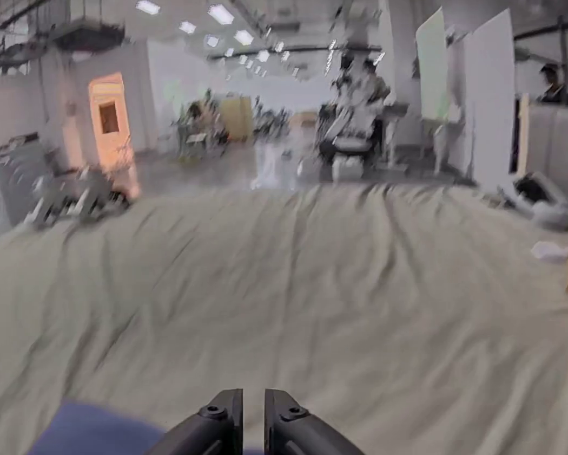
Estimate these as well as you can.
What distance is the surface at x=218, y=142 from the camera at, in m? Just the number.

6.401

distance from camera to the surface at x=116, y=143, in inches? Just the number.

255.4

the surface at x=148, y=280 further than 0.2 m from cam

yes

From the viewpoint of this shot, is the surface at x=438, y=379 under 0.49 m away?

yes

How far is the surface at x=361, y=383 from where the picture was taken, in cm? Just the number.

27.2

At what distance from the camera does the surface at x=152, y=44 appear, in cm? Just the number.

589.8

